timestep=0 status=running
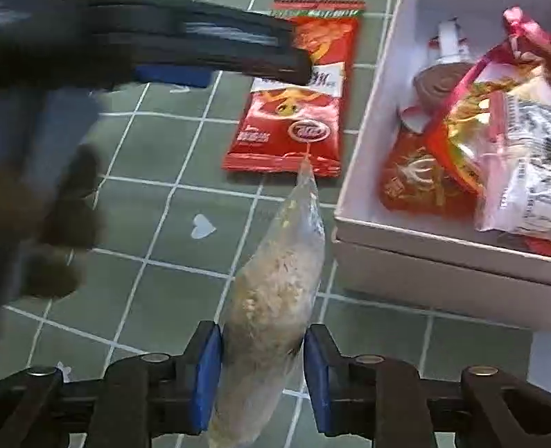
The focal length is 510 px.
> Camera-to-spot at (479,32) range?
Approximately 0.284 meters.
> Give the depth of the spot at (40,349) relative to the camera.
Approximately 0.259 meters.
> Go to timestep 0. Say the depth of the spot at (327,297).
Approximately 0.239 meters.
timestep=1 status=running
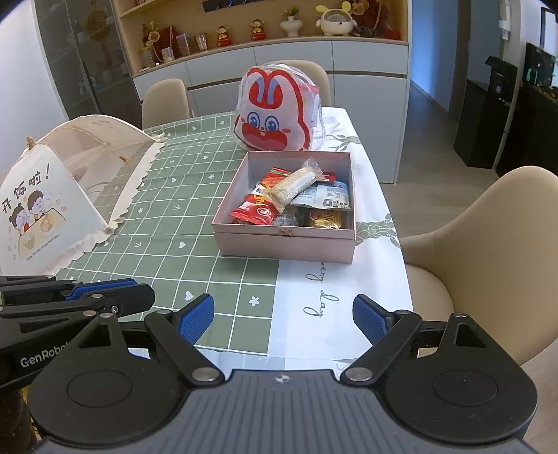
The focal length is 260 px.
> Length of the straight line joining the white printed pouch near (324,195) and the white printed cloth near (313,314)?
Approximately 0.180 meters.
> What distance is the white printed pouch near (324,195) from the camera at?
Approximately 0.393 meters.
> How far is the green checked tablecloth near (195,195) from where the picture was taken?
Approximately 0.515 meters.
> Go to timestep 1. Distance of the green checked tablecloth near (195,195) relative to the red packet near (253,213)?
Approximately 0.201 meters.
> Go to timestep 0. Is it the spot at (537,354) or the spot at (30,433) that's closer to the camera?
The spot at (30,433).
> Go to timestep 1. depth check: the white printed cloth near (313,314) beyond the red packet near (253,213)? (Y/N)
N.
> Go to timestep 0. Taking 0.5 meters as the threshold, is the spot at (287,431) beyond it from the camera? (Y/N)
N.
